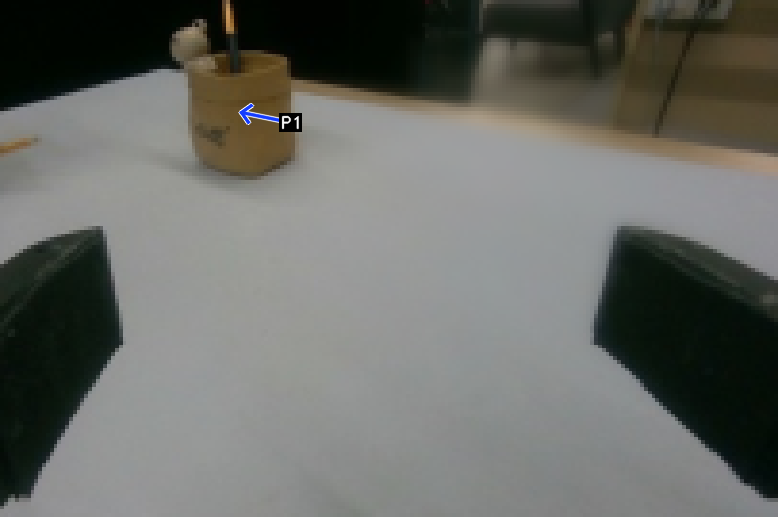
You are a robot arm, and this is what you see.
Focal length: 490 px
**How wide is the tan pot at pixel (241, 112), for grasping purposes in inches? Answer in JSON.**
{"answer_in": 3.1}

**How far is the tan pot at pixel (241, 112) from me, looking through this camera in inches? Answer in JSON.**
{"answer_in": 13.5}

